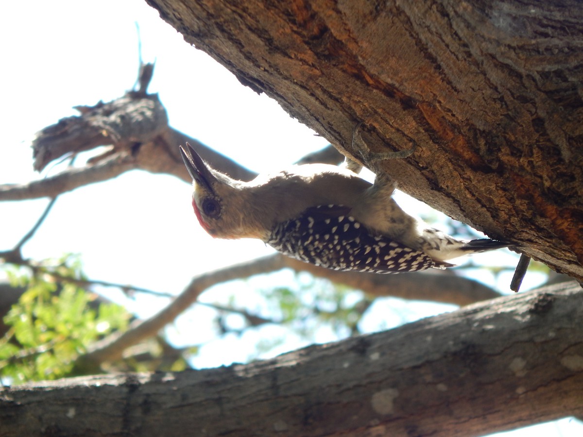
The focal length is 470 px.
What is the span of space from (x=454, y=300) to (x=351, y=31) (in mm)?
5796

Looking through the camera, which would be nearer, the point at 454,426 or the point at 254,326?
the point at 454,426

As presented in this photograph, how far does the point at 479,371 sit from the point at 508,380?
214 mm

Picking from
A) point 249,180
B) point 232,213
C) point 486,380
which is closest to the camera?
point 486,380

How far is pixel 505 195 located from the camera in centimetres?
243

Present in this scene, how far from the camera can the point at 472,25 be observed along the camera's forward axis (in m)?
2.10

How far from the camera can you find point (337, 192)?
4.28m

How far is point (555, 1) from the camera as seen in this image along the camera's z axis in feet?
7.57

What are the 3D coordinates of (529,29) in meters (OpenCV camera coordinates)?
(1.11, -0.88, 2.19)

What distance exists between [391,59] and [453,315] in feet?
8.91

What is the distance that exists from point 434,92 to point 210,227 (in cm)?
313

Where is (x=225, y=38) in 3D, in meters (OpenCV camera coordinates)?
(-0.29, -0.80, 2.09)

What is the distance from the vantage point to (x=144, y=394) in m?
3.85

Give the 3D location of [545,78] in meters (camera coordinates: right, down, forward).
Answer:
(1.19, -0.65, 2.19)

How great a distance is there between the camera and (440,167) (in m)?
2.47

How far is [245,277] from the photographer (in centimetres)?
706

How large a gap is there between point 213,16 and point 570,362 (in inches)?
138

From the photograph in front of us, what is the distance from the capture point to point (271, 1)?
6.23 feet

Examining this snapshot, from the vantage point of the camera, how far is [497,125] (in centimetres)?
225

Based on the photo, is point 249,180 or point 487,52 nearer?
point 487,52

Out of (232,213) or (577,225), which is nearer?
(577,225)

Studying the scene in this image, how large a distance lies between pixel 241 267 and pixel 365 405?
3.58 metres

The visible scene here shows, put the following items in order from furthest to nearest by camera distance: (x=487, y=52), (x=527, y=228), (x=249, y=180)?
(x=249, y=180), (x=527, y=228), (x=487, y=52)
